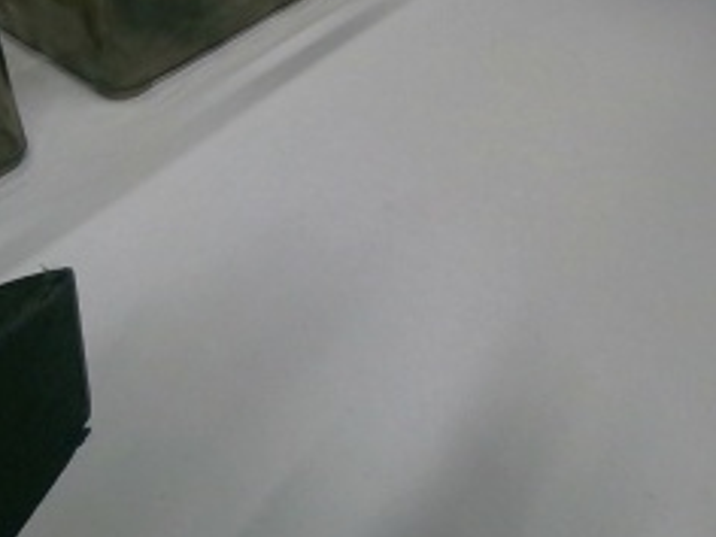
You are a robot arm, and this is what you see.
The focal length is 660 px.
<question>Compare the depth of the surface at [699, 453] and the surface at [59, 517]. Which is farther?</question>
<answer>the surface at [699, 453]</answer>
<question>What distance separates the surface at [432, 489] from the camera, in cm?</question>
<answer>14.9 centimetres</answer>
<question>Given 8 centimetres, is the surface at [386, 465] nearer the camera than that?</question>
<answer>no</answer>
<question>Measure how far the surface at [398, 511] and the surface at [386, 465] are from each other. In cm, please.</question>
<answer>1.0 centimetres</answer>
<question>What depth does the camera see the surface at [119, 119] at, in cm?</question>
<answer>20.8 centimetres</answer>
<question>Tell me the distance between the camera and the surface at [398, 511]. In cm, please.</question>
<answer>14.5 centimetres</answer>
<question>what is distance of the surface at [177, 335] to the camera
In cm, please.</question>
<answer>16.3 centimetres</answer>
